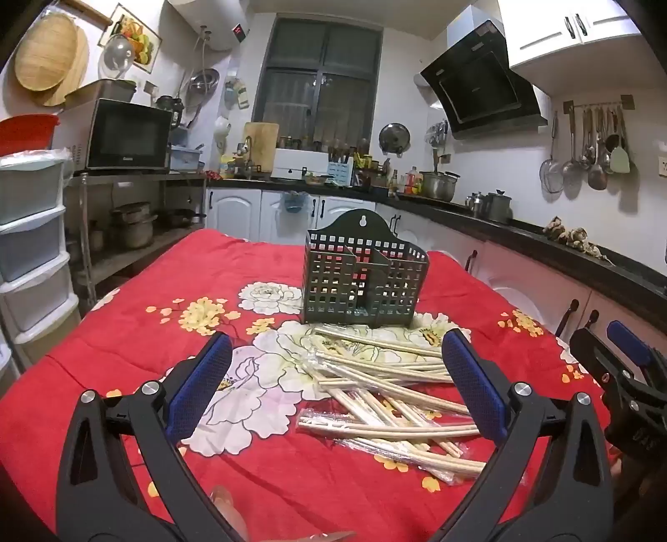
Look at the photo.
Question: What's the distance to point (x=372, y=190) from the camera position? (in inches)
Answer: 79.7

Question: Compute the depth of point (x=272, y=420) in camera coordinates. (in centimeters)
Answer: 18.7

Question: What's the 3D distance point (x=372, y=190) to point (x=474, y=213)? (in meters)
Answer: 0.960

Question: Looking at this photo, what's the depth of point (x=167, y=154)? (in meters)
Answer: 1.055

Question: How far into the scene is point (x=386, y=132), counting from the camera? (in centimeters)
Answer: 212.2

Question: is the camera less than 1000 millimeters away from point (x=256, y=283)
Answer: yes

